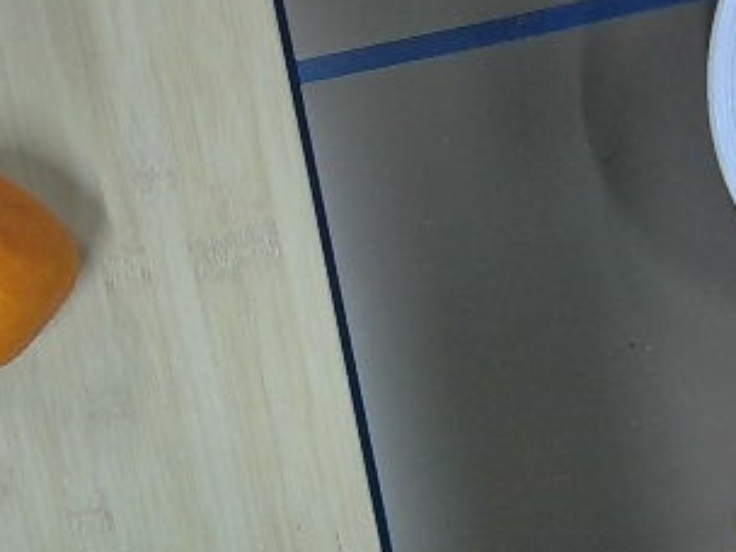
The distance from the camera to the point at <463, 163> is 48.4 centimeters.
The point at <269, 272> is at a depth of 48.3 centimeters.
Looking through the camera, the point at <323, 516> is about 50.2 centimeters away.
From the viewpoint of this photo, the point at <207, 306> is 48.4 centimeters away.
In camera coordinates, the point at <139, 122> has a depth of 47.1 centimeters.
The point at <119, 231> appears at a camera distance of 47.8 centimeters.
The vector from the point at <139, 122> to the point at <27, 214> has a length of 6.4 centimeters.
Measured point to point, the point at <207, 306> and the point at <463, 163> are 12.7 centimeters apart.
